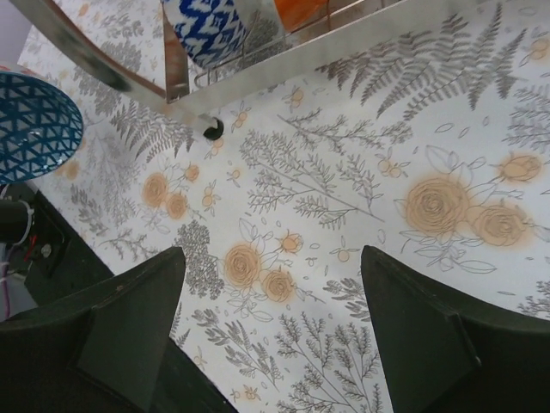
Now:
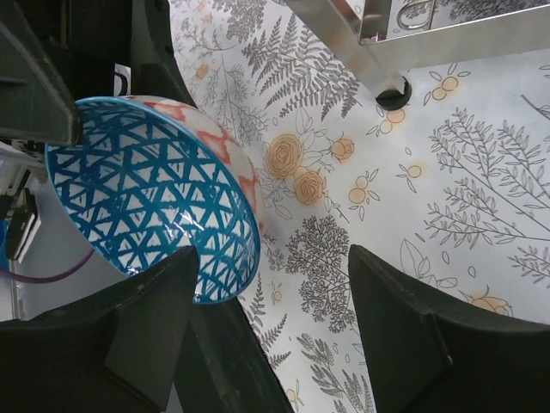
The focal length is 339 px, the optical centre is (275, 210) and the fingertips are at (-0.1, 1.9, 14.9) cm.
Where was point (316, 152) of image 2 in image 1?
[176, 180]
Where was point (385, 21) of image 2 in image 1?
[188, 86]
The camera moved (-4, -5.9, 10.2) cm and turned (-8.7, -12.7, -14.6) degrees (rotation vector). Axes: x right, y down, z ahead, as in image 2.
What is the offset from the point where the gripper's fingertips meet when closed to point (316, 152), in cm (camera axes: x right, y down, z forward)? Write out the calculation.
Same point in image 1: (176, 180)
Lens distortion: small
Without the rotation = (176, 180) rotated by (8.7, 12.7, 14.6) degrees = (269, 115)
Parallax in x = 269 − 316 = -47 px
Pixels from centre = 269 − 275 = -6 px
Depth = (focal length × move right − pixels from centre × move ahead) ÷ parallax = (339 × (-4) − (-6) × 10.2) ÷ (-47) = (-1356 − (-61.2)) ÷ (-47) = -1294.8 ÷ (-47) = 27.5 cm
Right of the camera = (x − centre x) × depth ÷ focal length = (316 − 275) × 27.5 ÷ 339 = 3.3 cm
Down from the camera = (y − centre y) × depth ÷ focal length = (152 − 210) × 27.5 ÷ 339 = -4.7 cm
Offset = (right, down, depth) − fingertips = (3.3, -4.7, 27.5) − (-0.1, 1.9, 14.9) = (3.4, -6.6, 12.6) cm
Between the fingers? no
